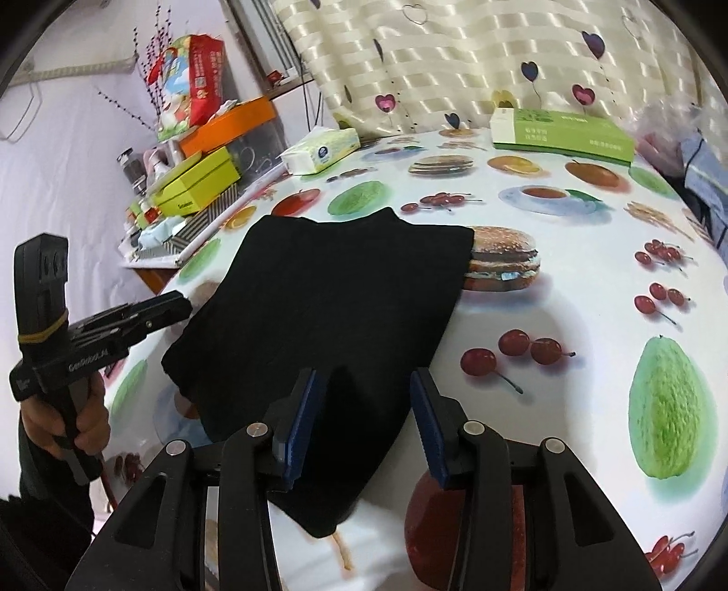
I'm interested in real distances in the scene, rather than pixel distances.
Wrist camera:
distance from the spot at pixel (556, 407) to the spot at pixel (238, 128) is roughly 78.6 centimeters
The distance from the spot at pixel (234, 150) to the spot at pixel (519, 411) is 76.6 centimeters.
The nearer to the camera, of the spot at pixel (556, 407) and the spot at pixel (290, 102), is the spot at pixel (556, 407).
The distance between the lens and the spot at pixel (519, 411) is 12.0 centimeters.
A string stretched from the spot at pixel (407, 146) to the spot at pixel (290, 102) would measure 42.3 centimeters.
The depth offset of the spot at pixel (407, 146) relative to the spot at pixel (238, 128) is -10.2 centimeters.
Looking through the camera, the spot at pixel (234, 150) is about 58.6 centimeters away.
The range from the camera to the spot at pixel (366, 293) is 18.6 centimeters.
